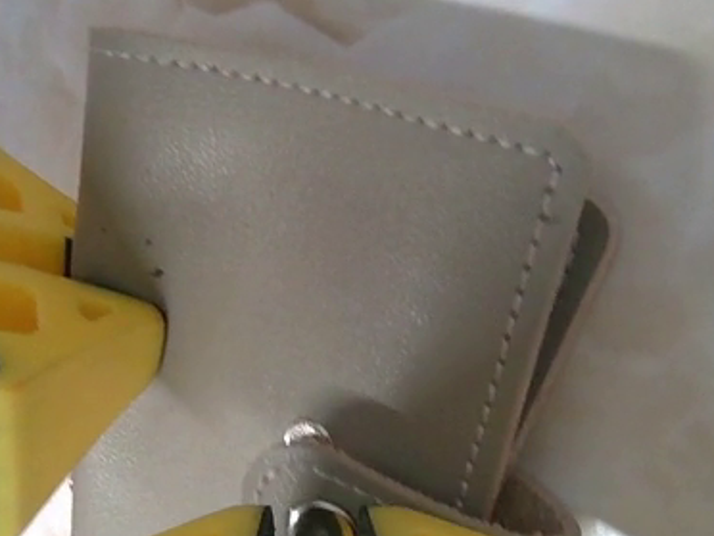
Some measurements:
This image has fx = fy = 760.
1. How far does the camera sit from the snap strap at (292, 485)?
9.7 cm
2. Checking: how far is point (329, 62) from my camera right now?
11.2 cm
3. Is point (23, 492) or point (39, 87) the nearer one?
point (23, 492)
